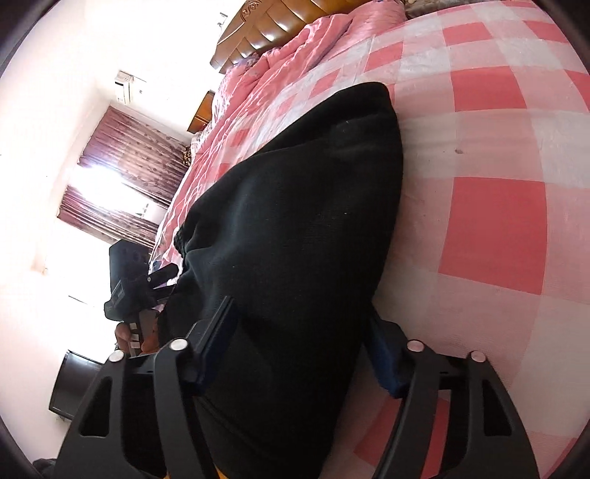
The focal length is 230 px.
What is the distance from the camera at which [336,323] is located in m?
0.105

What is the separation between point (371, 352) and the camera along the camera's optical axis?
9.0 centimetres

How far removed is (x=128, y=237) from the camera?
11.359ft

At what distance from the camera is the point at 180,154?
3.941 m

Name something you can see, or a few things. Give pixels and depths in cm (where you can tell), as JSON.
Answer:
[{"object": "wooden headboard", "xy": [273, 25]}, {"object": "wall-mounted tv", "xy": [70, 387]}, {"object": "rumpled pink duvet", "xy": [295, 55]}, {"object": "bedspread", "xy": [490, 221], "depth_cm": 8.1}]

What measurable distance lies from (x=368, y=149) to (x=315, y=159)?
3.7cm

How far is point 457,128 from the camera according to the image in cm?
10.5

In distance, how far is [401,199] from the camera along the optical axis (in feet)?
0.418

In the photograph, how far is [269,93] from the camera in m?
0.767

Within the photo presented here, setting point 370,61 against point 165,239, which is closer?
point 370,61

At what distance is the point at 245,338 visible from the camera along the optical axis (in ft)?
0.406

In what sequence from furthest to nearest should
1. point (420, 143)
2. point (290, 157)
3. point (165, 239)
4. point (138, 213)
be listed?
point (138, 213), point (165, 239), point (290, 157), point (420, 143)

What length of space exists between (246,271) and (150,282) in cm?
18.1

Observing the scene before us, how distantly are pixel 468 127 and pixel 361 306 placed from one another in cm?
12.9

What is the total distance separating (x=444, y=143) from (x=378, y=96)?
66 millimetres

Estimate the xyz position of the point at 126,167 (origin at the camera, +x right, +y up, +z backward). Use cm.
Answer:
(-323.1, 148.6, -325.7)

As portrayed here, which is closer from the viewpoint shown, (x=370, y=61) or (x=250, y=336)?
(x=250, y=336)

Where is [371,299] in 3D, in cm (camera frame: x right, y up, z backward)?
(3.9, -2.8, -11.2)
